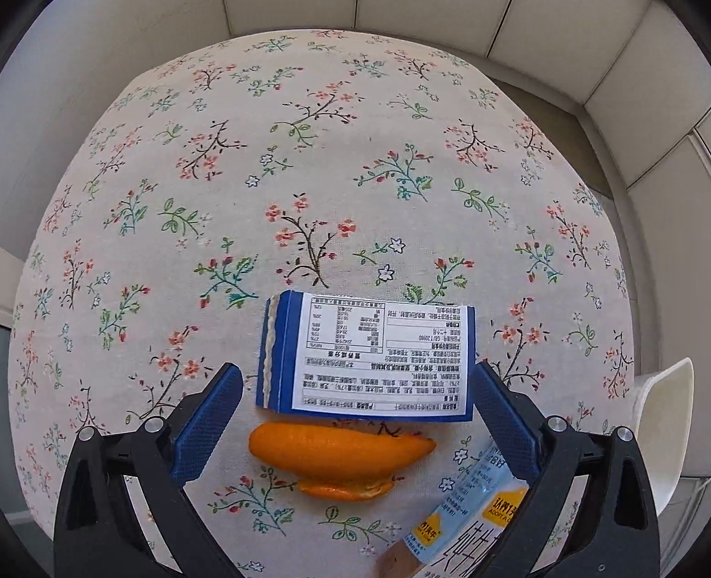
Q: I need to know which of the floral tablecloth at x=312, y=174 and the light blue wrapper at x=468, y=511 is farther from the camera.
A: the floral tablecloth
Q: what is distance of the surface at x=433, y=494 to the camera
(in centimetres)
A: roughly 11.9 centimetres
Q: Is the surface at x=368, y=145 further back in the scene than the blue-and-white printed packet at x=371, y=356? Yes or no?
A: yes
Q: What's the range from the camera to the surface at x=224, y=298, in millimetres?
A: roughly 143 millimetres
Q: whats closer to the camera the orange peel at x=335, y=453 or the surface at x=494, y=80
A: the orange peel at x=335, y=453
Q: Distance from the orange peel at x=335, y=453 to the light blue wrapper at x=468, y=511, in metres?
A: roughly 0.070 metres
